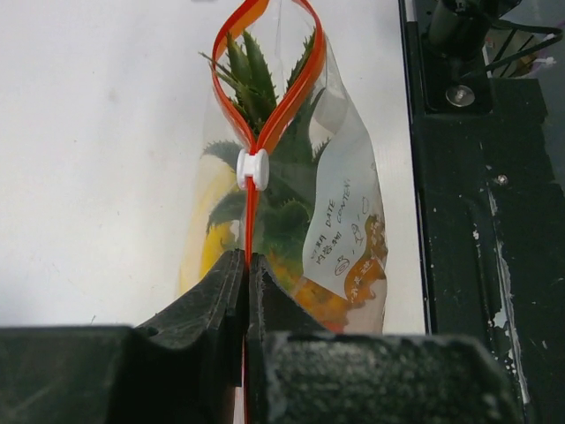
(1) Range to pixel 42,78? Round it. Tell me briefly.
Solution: From the lens, pixel 42,78 is about 48 centimetres away.
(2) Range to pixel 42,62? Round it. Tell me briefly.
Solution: The camera is separated from pixel 42,62 by 49 centimetres.
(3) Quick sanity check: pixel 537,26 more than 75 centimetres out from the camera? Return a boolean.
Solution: false
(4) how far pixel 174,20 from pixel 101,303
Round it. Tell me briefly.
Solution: distance from pixel 174,20 to pixel 101,303 is roughly 38 centimetres
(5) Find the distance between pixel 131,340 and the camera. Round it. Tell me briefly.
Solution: Pixel 131,340 sits 3 centimetres from the camera.
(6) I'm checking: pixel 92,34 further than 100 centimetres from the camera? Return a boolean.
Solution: false
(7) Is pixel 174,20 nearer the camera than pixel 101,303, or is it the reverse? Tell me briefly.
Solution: Of pixel 174,20 and pixel 101,303, nearest the camera position is pixel 101,303.
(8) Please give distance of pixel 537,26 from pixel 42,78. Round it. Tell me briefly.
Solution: Straight-line distance, pixel 537,26 to pixel 42,78: 61 centimetres.
